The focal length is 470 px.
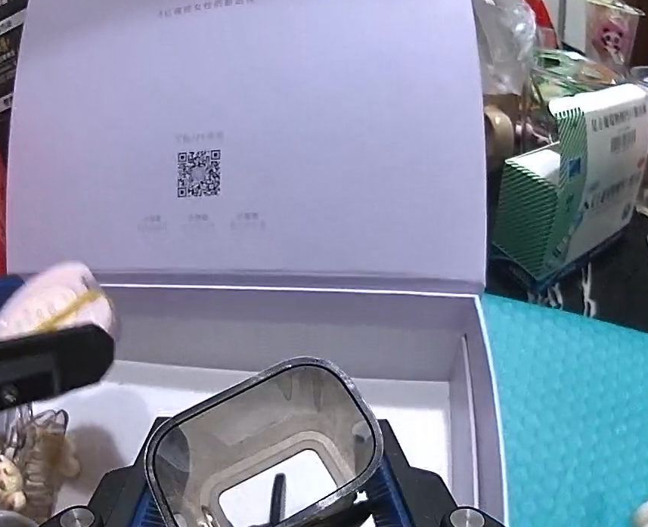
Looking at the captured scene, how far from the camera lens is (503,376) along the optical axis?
0.659 ft

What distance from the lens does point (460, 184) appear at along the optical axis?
0.165 m

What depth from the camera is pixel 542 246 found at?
23.6 centimetres

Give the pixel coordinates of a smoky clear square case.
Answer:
[264, 463]

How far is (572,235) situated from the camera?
0.240m

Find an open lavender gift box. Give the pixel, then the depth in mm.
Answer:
[464,364], 171 mm

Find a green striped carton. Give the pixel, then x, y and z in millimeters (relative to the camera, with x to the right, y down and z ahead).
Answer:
(562, 183), at (120, -42, 209)

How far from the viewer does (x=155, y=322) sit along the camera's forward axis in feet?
0.652

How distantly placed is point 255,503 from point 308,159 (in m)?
0.135

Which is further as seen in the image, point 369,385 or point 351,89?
point 369,385

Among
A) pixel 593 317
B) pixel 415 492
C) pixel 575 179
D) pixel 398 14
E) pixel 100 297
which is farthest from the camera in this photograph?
pixel 593 317

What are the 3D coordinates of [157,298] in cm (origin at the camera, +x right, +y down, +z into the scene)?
(-7.1, 1.4, 18.9)

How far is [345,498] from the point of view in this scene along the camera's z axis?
0.271ft

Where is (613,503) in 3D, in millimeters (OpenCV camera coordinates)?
(125, 94, 148)

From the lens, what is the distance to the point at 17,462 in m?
0.146

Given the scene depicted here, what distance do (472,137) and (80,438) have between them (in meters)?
0.215

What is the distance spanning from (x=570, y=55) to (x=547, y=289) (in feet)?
0.705

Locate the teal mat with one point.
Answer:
(585, 395)

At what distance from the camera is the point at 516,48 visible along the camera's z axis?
0.906 ft

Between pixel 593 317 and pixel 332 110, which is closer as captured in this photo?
pixel 332 110

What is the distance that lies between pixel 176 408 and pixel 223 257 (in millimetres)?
77
